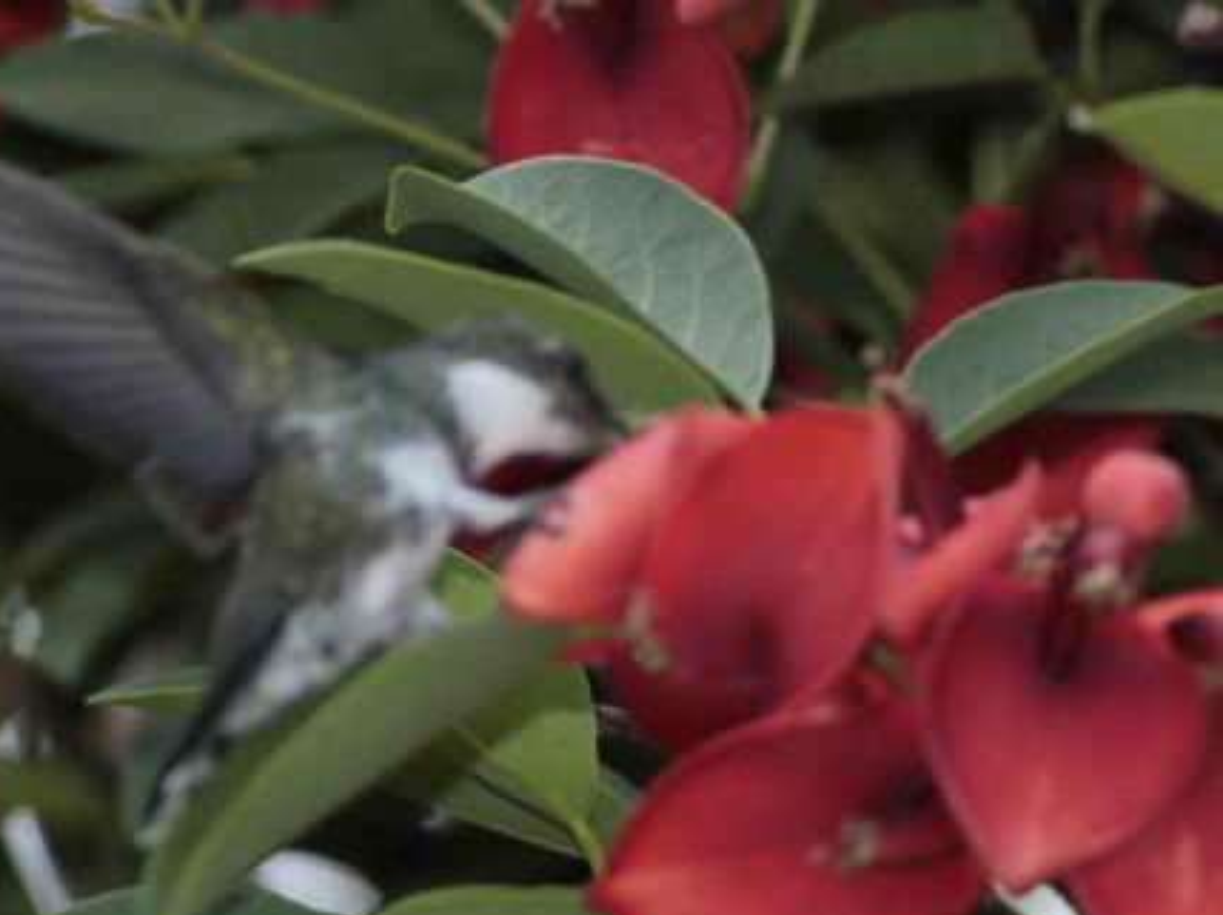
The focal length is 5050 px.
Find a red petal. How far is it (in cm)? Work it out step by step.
Position in the image: (791, 859)
Opposite edges: (594, 907), (945, 819)
Span in pixels = sqrt((945 - 594)^2 + (907 - 819)^2) = 362 px
Physical span ≈ 3.3 cm
Distance = focal length * physical span / span in pixels = 5050 * 3.3 / 362 = 46.0 cm
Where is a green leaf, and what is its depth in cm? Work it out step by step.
Position in the image: (494, 295)
Opposite edges: (238, 260), (711, 391)
Span in pixels = sqrt((711 - 238)^2 + (391 - 260)^2) = 491 px
Physical span ≈ 4.8 cm
Distance = focal length * physical span / span in pixels = 5050 * 4.8 / 491 = 49.4 cm
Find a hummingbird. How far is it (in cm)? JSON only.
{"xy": [218, 411], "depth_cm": 52.7}
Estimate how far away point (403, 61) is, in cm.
71.5
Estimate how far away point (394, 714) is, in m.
0.457
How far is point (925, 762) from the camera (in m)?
0.463
